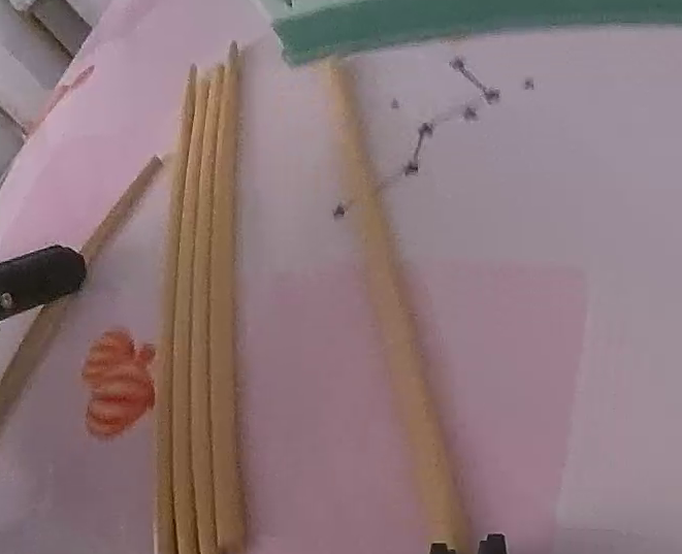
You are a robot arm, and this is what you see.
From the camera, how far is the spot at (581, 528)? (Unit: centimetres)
11 centimetres
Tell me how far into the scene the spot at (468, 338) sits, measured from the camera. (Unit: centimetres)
15 centimetres
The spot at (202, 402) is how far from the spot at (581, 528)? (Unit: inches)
4 inches
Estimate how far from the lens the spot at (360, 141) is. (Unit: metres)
0.21 metres
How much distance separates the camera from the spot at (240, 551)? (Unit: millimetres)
148 millimetres
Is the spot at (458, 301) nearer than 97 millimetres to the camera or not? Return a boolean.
false
